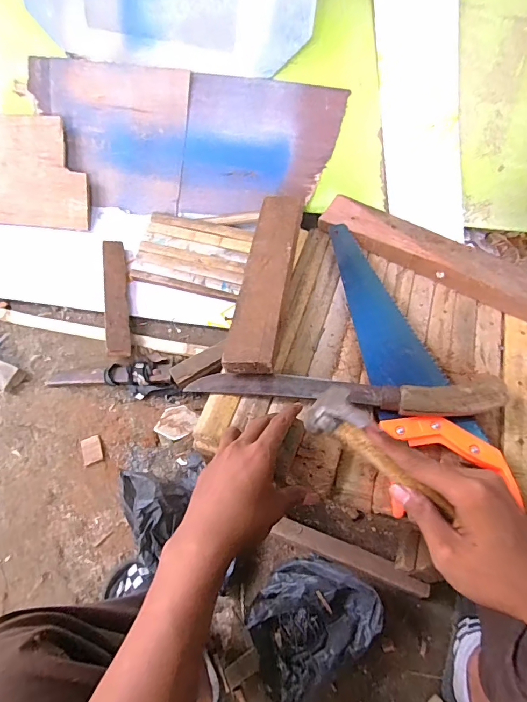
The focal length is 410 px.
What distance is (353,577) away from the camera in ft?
2.216

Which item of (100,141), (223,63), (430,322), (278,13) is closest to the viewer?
(430,322)

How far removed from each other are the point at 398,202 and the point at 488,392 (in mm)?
835

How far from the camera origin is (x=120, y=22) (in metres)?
1.062

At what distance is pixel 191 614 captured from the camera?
0.287 m

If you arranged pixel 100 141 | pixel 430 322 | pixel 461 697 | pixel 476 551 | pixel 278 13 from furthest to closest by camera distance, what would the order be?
pixel 100 141
pixel 278 13
pixel 461 697
pixel 430 322
pixel 476 551

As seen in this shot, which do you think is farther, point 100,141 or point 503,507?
point 100,141

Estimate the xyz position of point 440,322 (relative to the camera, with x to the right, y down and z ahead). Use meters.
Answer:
(0.239, -0.039, 0.551)

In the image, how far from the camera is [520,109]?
40.17 inches

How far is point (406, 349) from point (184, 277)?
2.348 feet

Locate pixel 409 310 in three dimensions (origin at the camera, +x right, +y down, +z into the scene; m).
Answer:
(0.202, -0.056, 0.566)

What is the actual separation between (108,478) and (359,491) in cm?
63.1

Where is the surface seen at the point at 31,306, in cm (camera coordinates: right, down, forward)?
(-65.8, -12.7, 115.8)

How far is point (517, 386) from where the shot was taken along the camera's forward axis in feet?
1.619

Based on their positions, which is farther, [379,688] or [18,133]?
[18,133]

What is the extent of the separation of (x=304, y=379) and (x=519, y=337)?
292 millimetres

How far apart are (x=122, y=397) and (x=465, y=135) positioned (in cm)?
108.3

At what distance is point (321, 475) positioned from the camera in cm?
42.5

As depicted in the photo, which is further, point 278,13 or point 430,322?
point 278,13

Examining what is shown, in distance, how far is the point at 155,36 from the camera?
1055mm

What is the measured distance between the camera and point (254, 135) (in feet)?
3.434

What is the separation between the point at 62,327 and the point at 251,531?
95.8cm

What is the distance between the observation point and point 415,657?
69.6cm
